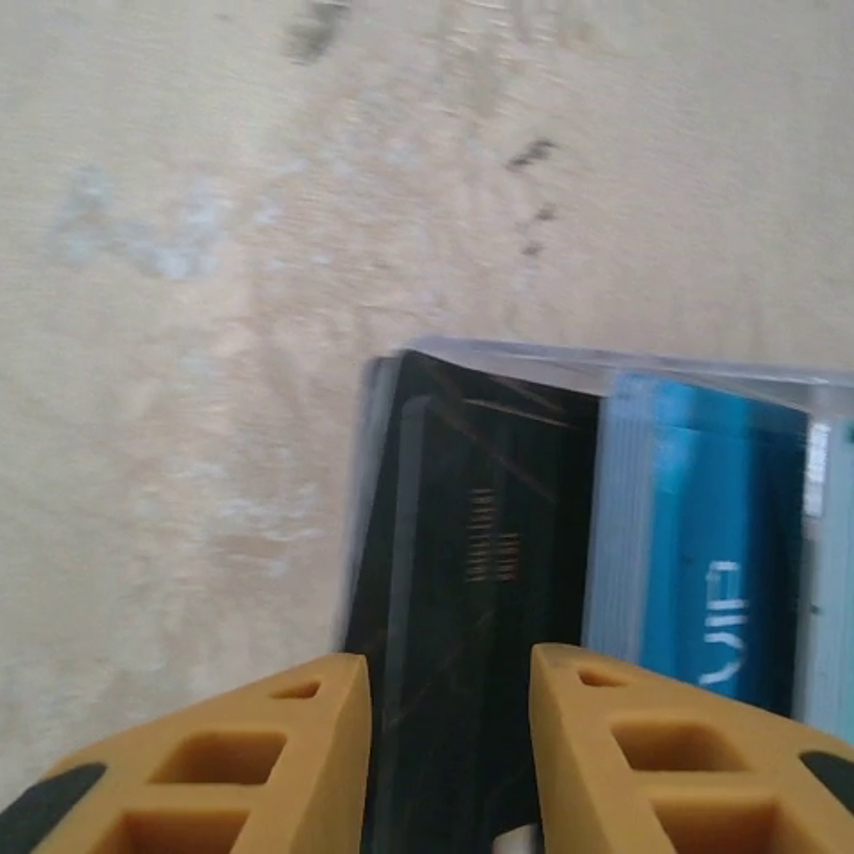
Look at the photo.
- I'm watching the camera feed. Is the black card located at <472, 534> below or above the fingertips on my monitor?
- above
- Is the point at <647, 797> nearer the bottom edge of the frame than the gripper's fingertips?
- yes
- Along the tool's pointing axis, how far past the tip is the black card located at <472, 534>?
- approximately 1.6 centimeters
